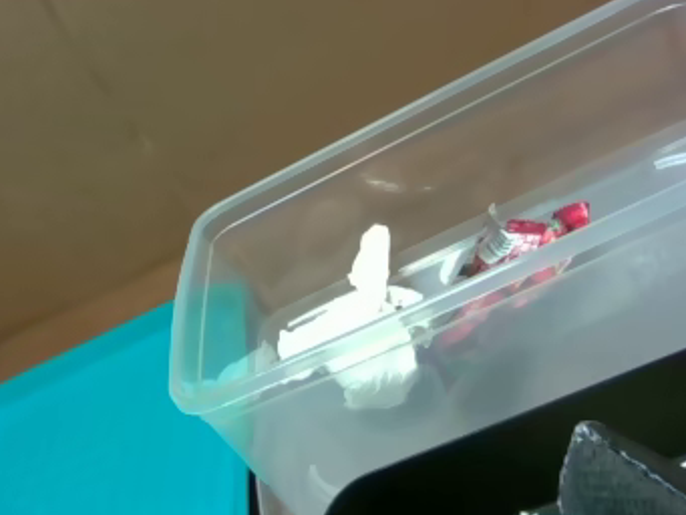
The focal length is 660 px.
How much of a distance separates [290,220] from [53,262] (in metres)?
0.35

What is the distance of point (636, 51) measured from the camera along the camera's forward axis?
39.1 cm

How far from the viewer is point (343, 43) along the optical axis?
0.57 meters

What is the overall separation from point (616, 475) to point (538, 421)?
0.592 ft

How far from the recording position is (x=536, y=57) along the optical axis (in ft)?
1.27

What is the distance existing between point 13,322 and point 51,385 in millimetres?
169

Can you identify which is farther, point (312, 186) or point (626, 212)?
point (312, 186)

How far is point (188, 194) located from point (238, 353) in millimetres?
275

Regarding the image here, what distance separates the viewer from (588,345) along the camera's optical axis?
0.27 metres

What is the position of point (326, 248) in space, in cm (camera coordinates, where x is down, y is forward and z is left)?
(-0.6, 43.2, 1.2)

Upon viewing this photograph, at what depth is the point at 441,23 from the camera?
1.866 ft

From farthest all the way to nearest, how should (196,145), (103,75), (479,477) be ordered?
(196,145), (103,75), (479,477)

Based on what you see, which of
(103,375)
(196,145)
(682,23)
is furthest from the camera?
(196,145)

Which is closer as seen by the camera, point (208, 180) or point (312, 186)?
point (312, 186)

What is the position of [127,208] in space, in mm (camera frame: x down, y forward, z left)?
(-48, 620, 212)

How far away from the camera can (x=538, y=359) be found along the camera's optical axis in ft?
0.87

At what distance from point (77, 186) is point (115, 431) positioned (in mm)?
264

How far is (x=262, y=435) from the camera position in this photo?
0.27 meters

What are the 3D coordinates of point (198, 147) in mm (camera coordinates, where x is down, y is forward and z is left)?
(-103, 597, 136)

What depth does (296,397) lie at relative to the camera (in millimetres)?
256

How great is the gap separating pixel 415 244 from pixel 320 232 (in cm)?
6.4

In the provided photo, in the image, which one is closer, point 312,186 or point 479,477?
point 479,477

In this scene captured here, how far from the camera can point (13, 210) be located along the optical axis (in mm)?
607
